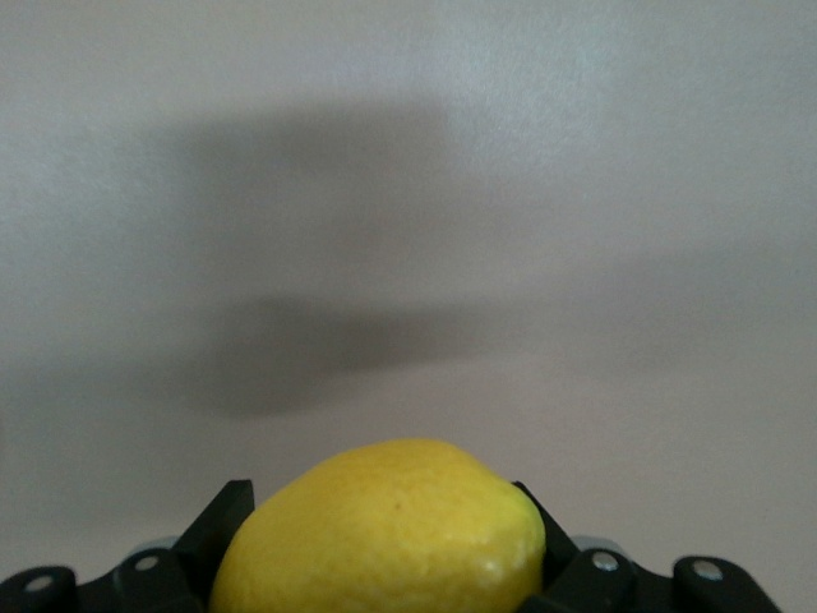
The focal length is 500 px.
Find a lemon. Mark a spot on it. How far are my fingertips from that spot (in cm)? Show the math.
Where the fingertips would meet: at (379, 488), depth ≈ 16.4 cm
Lemon: at (406, 526), depth ≈ 10.4 cm
Forward = object depth - fingertip depth = 10.4 - 16.4 = -6.0 cm
Right of the fingertips ≈ 1.0 cm
Down from the fingertips ≈ -1.4 cm
Total distance = √(forward² + right² + down²) = √((-6.0)² + 1.0² + (-1.4)²) = 6.2 cm
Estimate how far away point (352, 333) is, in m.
0.277
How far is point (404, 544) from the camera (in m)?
0.101
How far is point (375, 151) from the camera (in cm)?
24.4
